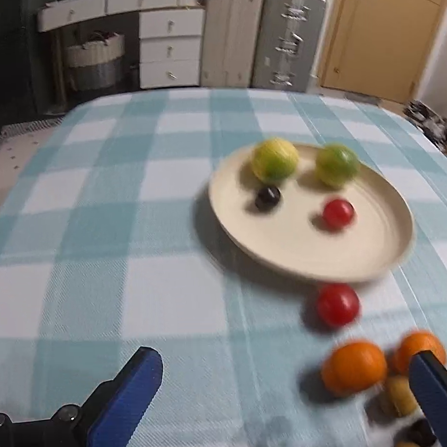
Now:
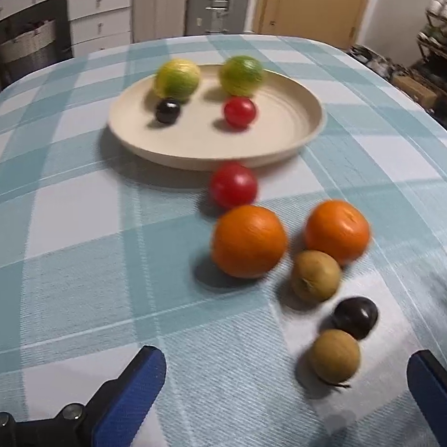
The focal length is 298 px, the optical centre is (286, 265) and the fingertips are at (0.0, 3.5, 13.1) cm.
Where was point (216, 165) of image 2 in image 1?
[323, 282]
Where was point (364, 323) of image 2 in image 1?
[431, 439]
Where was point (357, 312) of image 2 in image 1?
[428, 431]
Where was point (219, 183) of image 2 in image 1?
[326, 302]
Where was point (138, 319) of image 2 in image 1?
[248, 423]
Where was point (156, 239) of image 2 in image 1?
[262, 347]
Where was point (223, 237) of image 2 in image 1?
[336, 367]
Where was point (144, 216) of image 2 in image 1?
[248, 319]
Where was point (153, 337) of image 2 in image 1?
[262, 440]
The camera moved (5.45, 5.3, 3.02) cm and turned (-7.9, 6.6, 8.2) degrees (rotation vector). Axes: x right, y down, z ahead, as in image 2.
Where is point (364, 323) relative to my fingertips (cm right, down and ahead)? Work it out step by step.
Same point in image 1: (431, 439)
Lens distortion: too large to triangulate
Depth ≈ 15.9 cm
Right of the camera ≈ 4.4 cm
Down from the camera ≈ 3.3 cm
From the fingertips = (right, down, depth) − fingertips = (4.4, 3.3, 15.9) − (0.0, 3.5, 13.1) = (4.4, -0.2, 2.8) cm
If I closed now, would that point be between the fingertips? no
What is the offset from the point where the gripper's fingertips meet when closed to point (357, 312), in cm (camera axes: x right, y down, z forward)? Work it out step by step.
Same point in image 1: (428, 431)
Lens distortion: too large to triangulate
Depth ≈ 16.0 cm
Right of the camera = (x − centre x) × depth ÷ focal length = (357 − 286) × 16.0 ÷ 298 = 3.8 cm
Down from the camera = (y − centre y) × depth ÷ focal length = (312 − 265) × 16.0 ÷ 298 = 2.5 cm
From the fingertips = (right, down, depth) − fingertips = (3.8, 2.5, 16.0) − (0.0, 3.5, 13.1) = (3.8, -1.0, 2.9) cm
If I closed now, would that point be between the fingertips? no
